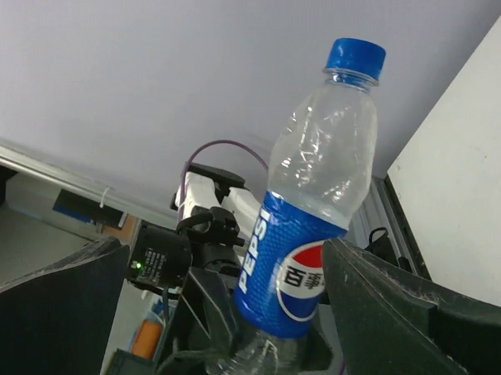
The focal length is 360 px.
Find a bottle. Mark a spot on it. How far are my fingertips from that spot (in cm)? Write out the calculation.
Where the fingertips would meet: at (223, 241), depth: about 14.9 cm
Bottle: at (322, 157), depth: about 18.8 cm
Ahead = object depth - fingertip depth = 18.8 - 14.9 = 3.9 cm
Right of the fingertips: about 5.1 cm
Down from the fingertips: about -3.9 cm
Distance = sqrt(ahead^2 + right^2 + down^2) = sqrt(3.9^2 + 5.1^2 + (-3.9)^2) = 7.5 cm
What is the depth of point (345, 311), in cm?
12.0
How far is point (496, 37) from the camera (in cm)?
52.5
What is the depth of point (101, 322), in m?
0.120
